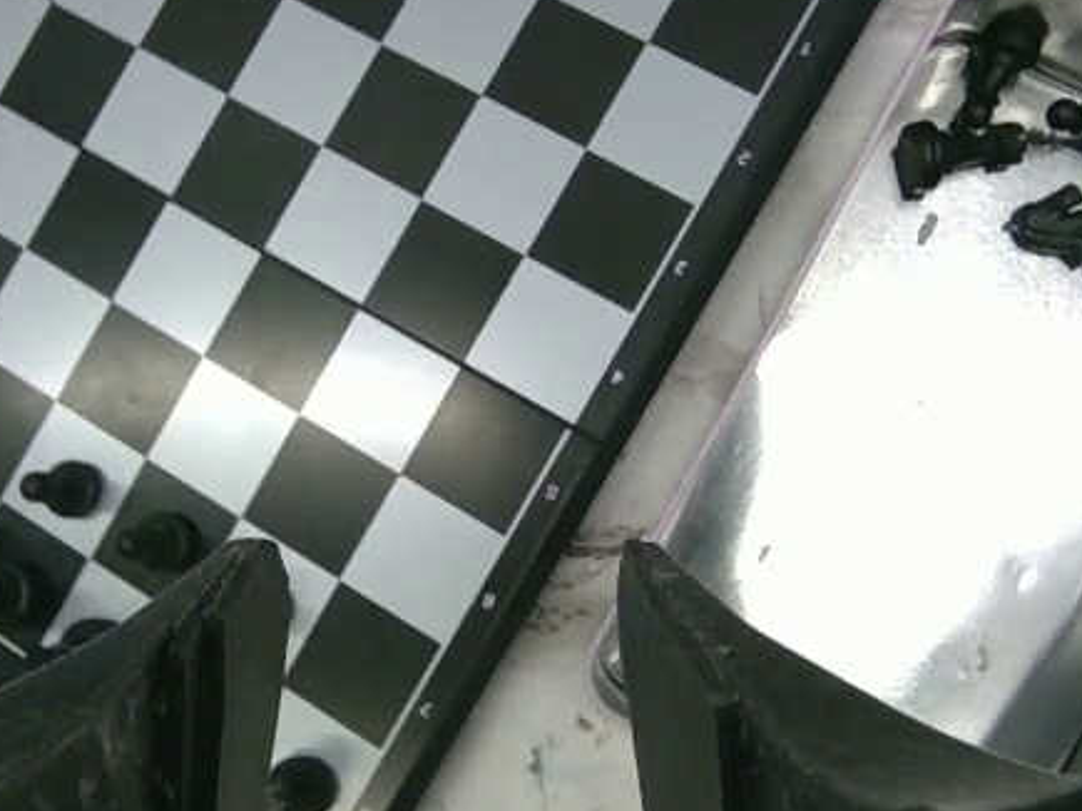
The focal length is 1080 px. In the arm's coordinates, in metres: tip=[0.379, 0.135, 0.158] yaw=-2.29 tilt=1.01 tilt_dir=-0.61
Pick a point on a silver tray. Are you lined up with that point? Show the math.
Silver tray: at (909, 518)
Going straight down, the gripper lands at: (557, 566)
Offset right in the image: about 0.087 m
Offset up in the image: about 0.011 m
Image right, in the arm's axes = (cos(yaw), sin(yaw)) = (cos(-2.29), sin(-2.29)) = (-0.659, -0.752)
Image up, in the arm's axes = (-sin(yaw), cos(yaw)) = (0.752, -0.659)
Move = offset right * image right + offset up * image up = 0.087 * (-0.659, -0.752) + 0.011 * (0.752, -0.659) = (-0.049, -0.073) m
Target = tip + move = (0.379, 0.135) + (-0.049, -0.073) = (0.330, 0.062) m
Length of the move = sqrt((-0.049)^2 + (-0.073)^2) = 0.088 m
Lined up (within 0.02 m)? 0.088 >= 0.02, so no
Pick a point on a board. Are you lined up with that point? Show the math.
Board: at (242, 182)
Going straight down, the gripper lands at: (557, 566)
Offset right in the image: about -0.082 m
Offset up in the image: about 0.103 m
Image right, in the arm's axes = (cos(yaw), sin(yaw)) = (cos(-2.29), sin(-2.29)) = (-0.659, -0.752)
Image up, in the arm's axes = (-sin(yaw), cos(yaw)) = (0.752, -0.659)
Move = offset right * image right + offset up * image up = -0.082 * (-0.659, -0.752) + 0.103 * (0.752, -0.659) = (0.131, -0.006) m
Target = tip + move = (0.379, 0.135) + (0.131, -0.006) = (0.510, 0.129) m
Length of the move = sqrt(0.131^2 + (-0.006)^2) = 0.131 m
Lined up (within 0.02 m)? 0.131 >= 0.02, so no
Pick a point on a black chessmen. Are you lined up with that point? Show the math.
Black chessmen: at (931, 152)
Going straight down, the gripper lands at: (557, 566)
Offset right in the image: about 0.094 m
Offset up in the image: about 0.098 m
Image right, in the arm's axes = (cos(yaw), sin(yaw)) = (cos(-2.29), sin(-2.29)) = (-0.659, -0.752)
Image up, in the arm's axes = (-sin(yaw), cos(yaw)) = (0.752, -0.659)
Move = offset right * image right + offset up * image up = 0.094 * (-0.659, -0.752) + 0.098 * (0.752, -0.659) = (0.012, -0.135) m
Target = tip + move = (0.379, 0.135) + (0.012, -0.135) = (0.391, 0.000) m
Length of the move = sqrt(0.012^2 + (-0.135)^2) = 0.136 m
Lined up (within 0.02 m)? 0.136 >= 0.02, so no
